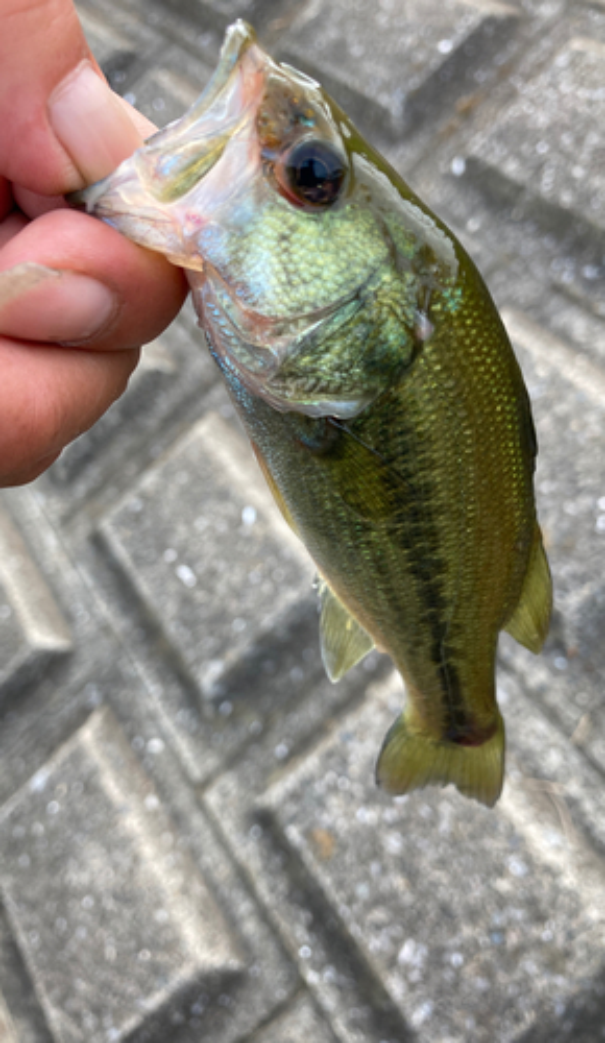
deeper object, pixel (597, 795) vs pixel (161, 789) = pixel (161, 789)
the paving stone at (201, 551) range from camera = 58.4 centimetres
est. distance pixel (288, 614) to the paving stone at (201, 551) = 7.2 centimetres
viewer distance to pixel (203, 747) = 55.4 centimetres
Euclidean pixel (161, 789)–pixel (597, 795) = 23.4 centimetres
